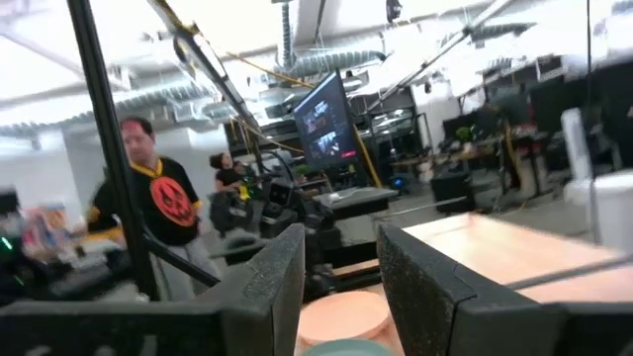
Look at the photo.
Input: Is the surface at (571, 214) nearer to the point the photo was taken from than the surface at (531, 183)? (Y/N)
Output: Y
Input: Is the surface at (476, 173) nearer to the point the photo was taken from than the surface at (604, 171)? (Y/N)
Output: N
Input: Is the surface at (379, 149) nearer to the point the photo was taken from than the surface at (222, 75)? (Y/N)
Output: N
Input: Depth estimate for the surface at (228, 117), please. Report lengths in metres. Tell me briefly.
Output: 4.82 metres, roughly.
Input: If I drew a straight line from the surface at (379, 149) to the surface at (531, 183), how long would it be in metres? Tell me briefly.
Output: About 2.14 metres apart.
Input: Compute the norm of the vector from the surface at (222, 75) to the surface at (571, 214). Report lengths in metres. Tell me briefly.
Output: That's roughly 3.82 metres.
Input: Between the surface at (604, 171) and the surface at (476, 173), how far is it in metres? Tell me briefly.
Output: Looks like 1.27 metres.
